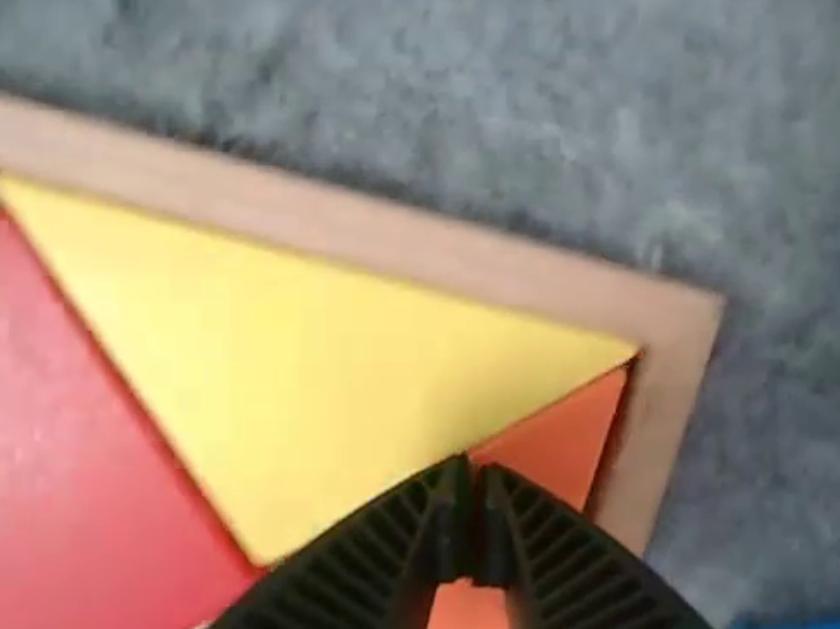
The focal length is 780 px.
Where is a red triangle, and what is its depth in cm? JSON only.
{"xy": [94, 555], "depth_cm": 12.1}
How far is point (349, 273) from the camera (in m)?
0.11
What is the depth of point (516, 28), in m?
0.12
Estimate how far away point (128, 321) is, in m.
0.11
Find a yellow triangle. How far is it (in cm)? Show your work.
Pixel: (304, 383)
Opposite edges: (240, 541), (316, 259)
Apparent size = sqrt((316 - 240)^2 + (541 - 259)^2) = 292 px
Real size: about 4.6 cm
Distance = focal length * real size / apparent size = 780 * 4.6 / 292 = 12.3 cm
